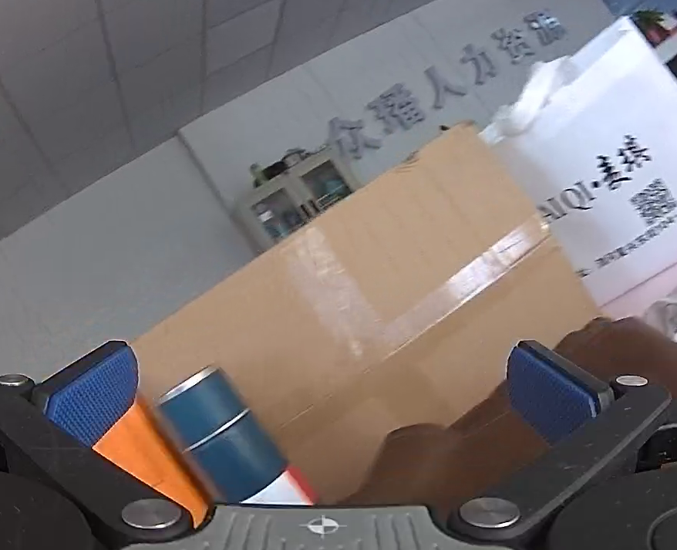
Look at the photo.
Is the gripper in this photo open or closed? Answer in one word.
Open

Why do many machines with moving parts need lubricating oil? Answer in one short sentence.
Oil reduces friction and wear between the moving parts.

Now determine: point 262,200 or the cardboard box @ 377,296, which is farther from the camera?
point 262,200

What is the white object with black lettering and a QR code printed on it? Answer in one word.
Bag

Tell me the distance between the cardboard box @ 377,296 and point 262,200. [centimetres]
327

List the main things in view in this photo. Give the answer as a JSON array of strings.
["gripper", "cardboard box", "dark blue cylindrical container", "orange object", "brown object", "white bag with printed text", "cabinet", "wall with Chinese lettering", "ceiling", "plant"]

